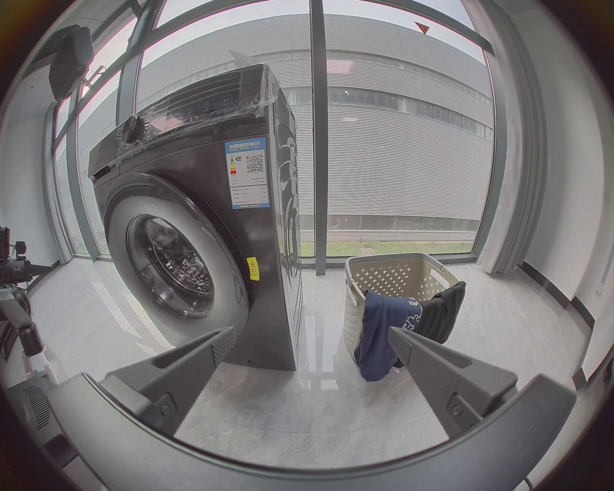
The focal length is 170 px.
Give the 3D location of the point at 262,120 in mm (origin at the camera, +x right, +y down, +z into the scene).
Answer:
(-66, -182, 203)

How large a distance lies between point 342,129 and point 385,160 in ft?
1.060

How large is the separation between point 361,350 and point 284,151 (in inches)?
20.60

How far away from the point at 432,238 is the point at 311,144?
3.717 feet

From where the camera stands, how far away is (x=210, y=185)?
0.248 meters

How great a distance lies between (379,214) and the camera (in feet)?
3.514

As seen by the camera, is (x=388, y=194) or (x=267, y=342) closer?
(x=267, y=342)

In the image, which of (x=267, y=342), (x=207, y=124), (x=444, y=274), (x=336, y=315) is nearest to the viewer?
(x=207, y=124)

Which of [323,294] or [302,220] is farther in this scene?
[302,220]

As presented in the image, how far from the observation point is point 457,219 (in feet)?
3.473

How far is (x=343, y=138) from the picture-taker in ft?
2.862

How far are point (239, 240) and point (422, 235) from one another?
131.4 centimetres

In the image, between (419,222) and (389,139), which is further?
(419,222)

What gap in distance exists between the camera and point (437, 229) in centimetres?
110.5

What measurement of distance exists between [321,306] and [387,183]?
853mm

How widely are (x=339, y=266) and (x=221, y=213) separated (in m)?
0.981

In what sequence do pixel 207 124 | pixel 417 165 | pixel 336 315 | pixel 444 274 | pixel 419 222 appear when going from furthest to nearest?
pixel 419 222 > pixel 417 165 > pixel 336 315 > pixel 444 274 > pixel 207 124

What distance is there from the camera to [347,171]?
95.7 centimetres

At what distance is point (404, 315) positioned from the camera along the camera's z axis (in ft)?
1.197

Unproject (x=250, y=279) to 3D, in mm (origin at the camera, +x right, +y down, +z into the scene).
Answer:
(-117, 71, 329)

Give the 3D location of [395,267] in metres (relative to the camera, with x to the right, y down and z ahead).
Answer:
(0.362, 0.093, 0.638)

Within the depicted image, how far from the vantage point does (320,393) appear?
454 millimetres

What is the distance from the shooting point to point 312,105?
0.710m
